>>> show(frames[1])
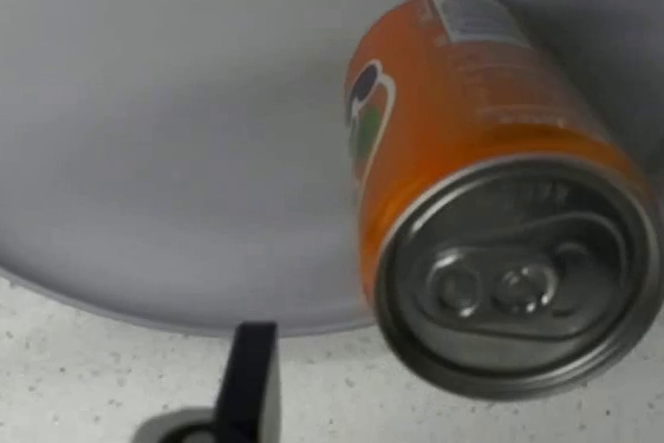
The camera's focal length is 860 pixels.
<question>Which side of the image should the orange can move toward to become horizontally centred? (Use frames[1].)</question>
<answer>left</answer>
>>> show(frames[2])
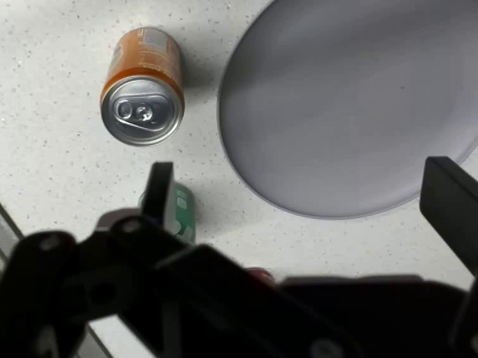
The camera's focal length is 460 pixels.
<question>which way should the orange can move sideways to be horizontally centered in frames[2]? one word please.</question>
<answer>right</answer>
